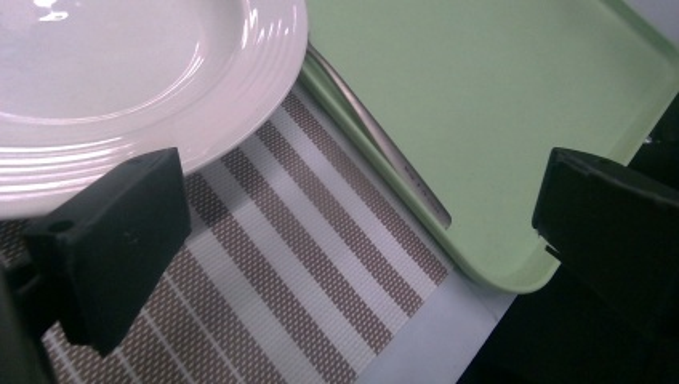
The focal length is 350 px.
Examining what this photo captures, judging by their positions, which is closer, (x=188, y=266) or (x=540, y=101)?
(x=188, y=266)

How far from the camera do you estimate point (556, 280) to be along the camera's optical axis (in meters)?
0.19

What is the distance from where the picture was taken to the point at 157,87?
0.16 m

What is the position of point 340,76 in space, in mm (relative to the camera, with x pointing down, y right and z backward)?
(-67, 0, -199)

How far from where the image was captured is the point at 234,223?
0.15m

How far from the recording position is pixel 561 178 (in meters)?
0.08

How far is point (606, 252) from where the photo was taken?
6.9 centimetres

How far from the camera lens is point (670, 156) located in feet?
0.88

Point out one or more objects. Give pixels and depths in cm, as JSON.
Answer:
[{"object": "slim utensil", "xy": [377, 136], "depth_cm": 19.1}]

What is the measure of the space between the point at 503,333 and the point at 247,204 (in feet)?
0.46

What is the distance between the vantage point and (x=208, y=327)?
131 mm

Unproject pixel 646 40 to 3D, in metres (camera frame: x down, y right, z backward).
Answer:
(-0.157, 0.316, -0.357)

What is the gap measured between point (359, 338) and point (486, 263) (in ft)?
0.26

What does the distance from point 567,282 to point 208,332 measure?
190 mm

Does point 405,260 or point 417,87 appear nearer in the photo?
point 405,260

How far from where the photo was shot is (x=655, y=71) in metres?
0.34

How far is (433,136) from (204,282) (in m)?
0.15

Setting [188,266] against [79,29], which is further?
[79,29]
